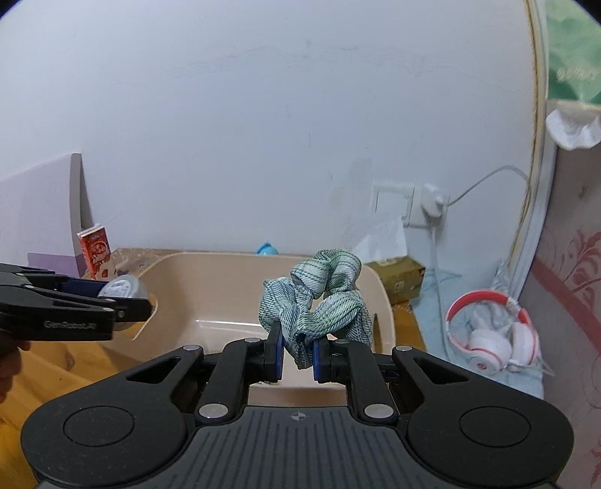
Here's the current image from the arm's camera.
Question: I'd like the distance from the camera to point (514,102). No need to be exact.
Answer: 16 inches

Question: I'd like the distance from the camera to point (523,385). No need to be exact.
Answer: 14 inches

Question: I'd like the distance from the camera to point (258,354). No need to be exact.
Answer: 4 inches

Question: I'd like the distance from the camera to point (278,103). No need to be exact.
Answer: 19 inches

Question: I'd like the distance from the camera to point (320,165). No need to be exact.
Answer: 21 inches

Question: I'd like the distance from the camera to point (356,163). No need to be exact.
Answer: 21 inches

